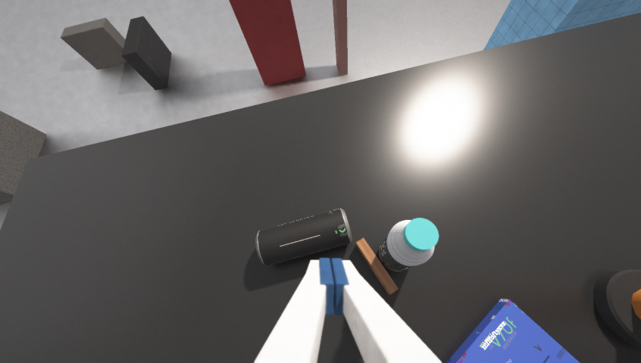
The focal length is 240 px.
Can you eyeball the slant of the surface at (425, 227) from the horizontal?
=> 0°.
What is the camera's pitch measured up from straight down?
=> 25°.
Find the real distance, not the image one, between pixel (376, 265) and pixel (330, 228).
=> 82mm.
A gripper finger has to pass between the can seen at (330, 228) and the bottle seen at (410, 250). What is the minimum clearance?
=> 41mm.
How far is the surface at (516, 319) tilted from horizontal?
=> 0°.
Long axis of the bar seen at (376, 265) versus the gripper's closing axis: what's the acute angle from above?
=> 58°.
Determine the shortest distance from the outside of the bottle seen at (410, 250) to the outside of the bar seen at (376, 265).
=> 5mm.
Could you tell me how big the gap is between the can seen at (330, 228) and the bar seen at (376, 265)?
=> 7mm.
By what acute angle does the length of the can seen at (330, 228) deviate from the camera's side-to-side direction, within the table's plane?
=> 14°.
